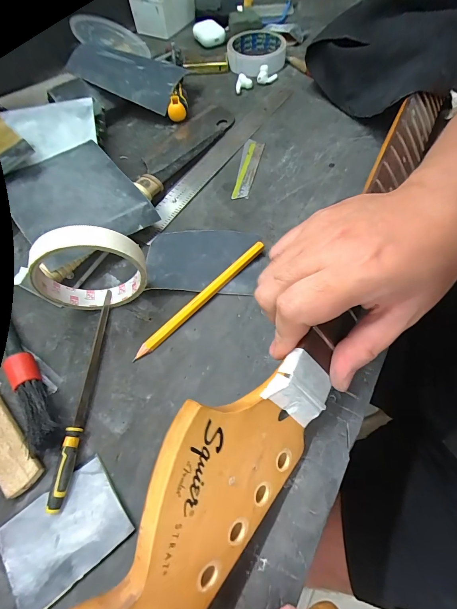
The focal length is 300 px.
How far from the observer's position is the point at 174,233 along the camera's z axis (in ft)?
1.005

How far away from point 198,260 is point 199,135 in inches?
7.89

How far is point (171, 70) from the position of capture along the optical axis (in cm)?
39.7

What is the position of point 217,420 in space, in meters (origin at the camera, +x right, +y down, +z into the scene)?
(-0.006, 0.064, 0.161)

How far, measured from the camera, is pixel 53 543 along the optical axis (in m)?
0.186

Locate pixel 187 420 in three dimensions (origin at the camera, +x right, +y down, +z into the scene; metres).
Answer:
(-0.021, 0.060, 0.154)

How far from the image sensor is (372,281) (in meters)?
0.161

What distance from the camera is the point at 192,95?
0.440 m

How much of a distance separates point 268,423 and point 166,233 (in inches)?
8.36

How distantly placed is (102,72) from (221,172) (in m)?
0.214

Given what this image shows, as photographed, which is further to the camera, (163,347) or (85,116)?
(85,116)

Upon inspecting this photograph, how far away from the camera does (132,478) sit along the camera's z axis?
20.7cm

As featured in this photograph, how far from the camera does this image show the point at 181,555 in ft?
0.479

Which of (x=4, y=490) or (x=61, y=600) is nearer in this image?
(x=61, y=600)

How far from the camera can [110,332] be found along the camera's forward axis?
0.854ft

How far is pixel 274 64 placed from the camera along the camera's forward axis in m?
0.441

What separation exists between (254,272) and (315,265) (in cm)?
11.0

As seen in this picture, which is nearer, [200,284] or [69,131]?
[200,284]

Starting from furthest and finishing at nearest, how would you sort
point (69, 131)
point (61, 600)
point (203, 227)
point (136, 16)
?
point (136, 16) > point (69, 131) > point (203, 227) > point (61, 600)

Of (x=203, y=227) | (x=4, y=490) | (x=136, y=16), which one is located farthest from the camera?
(x=136, y=16)

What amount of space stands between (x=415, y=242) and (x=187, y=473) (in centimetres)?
17.7

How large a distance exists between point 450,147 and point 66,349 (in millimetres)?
362

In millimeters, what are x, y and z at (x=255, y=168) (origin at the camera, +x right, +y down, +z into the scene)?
(32, -162, 352)
